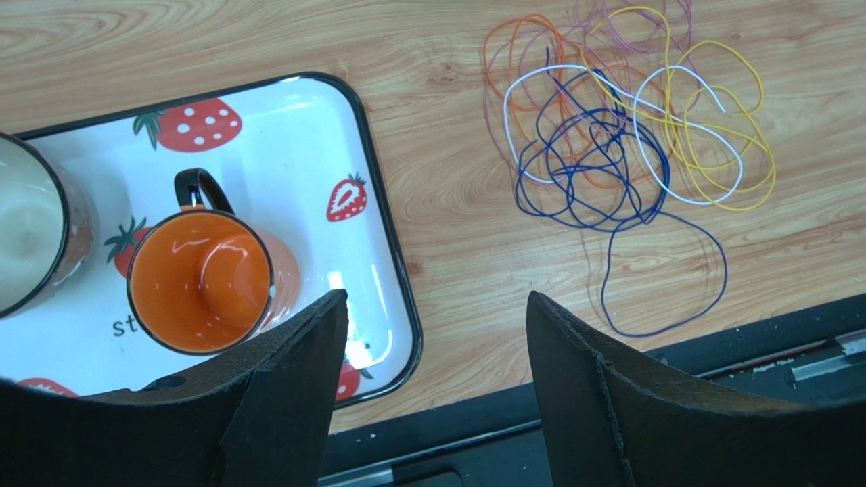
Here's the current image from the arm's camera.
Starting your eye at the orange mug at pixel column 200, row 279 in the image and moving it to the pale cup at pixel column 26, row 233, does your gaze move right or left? left
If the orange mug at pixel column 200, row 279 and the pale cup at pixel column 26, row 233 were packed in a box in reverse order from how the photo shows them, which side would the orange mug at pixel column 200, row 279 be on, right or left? left
